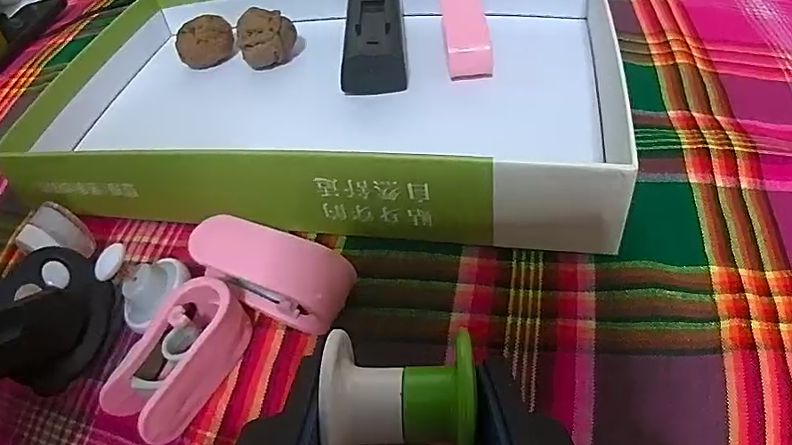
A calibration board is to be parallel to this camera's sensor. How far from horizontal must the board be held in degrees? 43
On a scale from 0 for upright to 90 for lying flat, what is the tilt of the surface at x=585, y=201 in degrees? 1
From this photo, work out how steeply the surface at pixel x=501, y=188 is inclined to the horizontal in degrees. 89
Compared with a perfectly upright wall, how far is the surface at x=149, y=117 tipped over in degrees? 88
